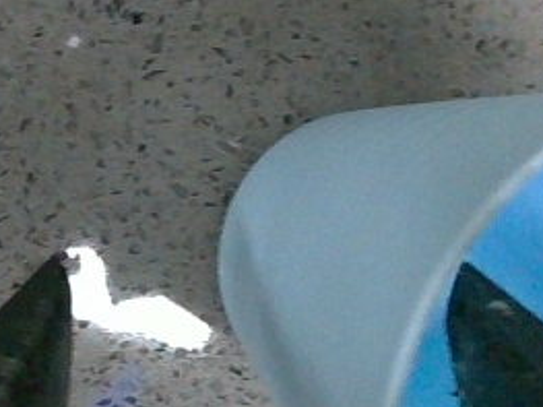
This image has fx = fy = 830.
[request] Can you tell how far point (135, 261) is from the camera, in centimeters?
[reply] 15.2
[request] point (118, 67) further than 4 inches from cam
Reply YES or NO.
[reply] YES
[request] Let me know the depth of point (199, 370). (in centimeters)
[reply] 16.1
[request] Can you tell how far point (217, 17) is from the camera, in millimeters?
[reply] 151
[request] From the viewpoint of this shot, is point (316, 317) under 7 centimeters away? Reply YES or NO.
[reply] NO
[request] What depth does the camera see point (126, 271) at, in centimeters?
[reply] 15.2
